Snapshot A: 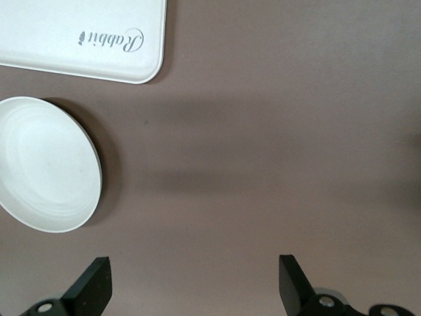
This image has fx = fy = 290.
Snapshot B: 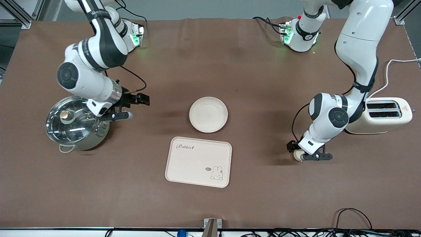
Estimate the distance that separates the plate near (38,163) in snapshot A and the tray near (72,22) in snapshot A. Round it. 8in
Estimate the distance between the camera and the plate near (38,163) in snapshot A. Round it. 16in
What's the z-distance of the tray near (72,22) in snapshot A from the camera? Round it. 13in
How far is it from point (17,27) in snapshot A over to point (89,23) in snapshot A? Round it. 4in
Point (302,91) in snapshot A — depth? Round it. 12in
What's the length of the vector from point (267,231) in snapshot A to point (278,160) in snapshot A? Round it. 4in
